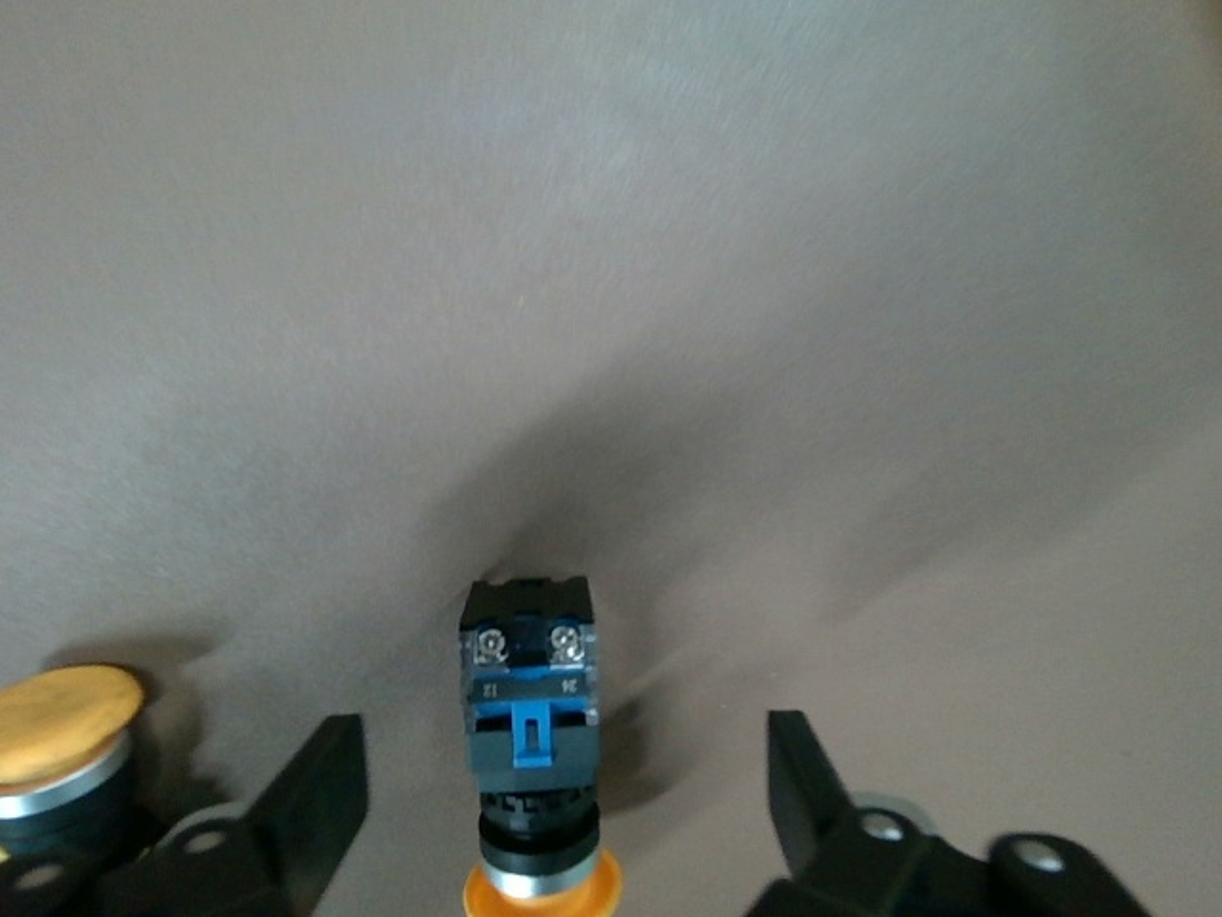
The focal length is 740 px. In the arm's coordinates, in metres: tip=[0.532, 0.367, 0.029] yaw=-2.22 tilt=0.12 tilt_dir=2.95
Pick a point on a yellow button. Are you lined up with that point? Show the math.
Yellow button: at (62, 717)
Where the gripper would land: (566, 730)
Gap right in the image ≈ -0.112 m
Gap up in the image ≈ 0.005 m
Image right, in the arm's axes = (cos(yaw), sin(yaw)) = (cos(-2.22), sin(-2.22)) = (-0.605, -0.797)
Image up, in the arm's axes = (-sin(yaw), cos(yaw)) = (0.797, -0.605)
Move = gap right * image right + gap up * image up = -0.112 * (-0.605, -0.797) + 0.005 * (0.797, -0.605) = (0.072, 0.086) m
New position = tip + move = (0.532, 0.367) + (0.072, 0.086) = (0.604, 0.453) m
Distance to move = sqrt(0.072^2 + 0.086^2) = 0.112 m
Lined up (within 0.02 m)? 0.112 >= 0.02, so no
